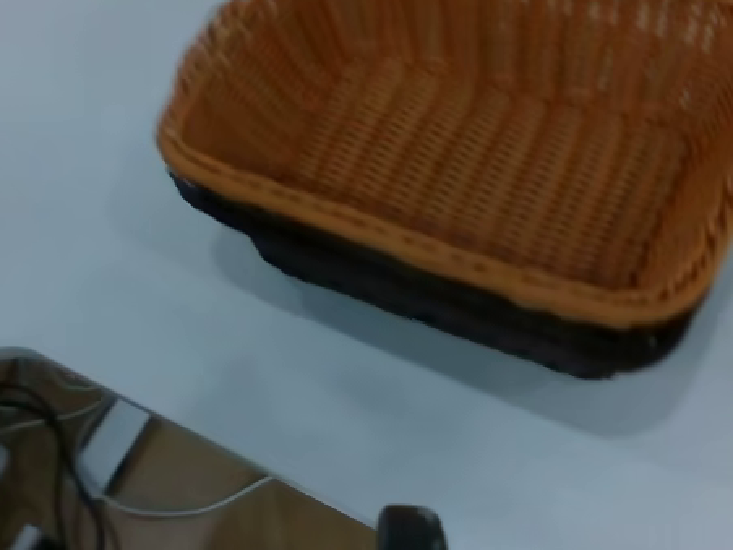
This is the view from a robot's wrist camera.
Input: Give the pixel coordinates of the brown basket.
Output: [487, 135]
Input: Which has more distance from the camera: point [51, 13] or point [715, 547]?
Output: point [51, 13]
